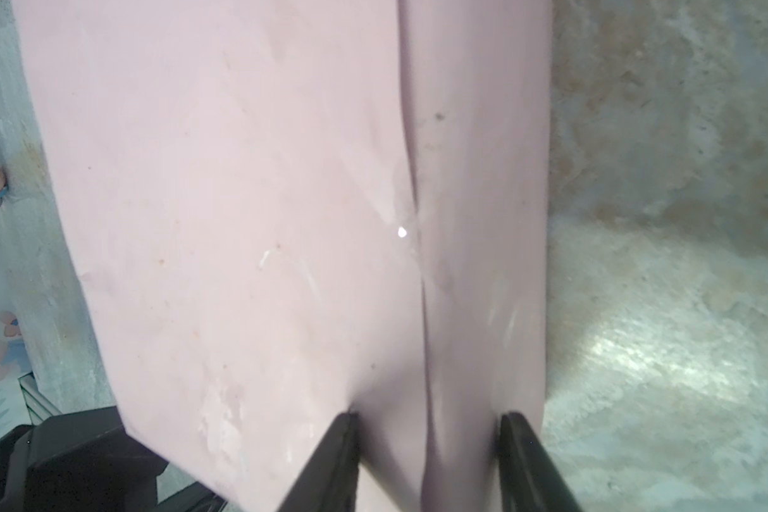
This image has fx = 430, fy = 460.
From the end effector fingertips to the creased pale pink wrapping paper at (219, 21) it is 93 mm.
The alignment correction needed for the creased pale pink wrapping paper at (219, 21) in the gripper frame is 43 mm left and 79 mm up.
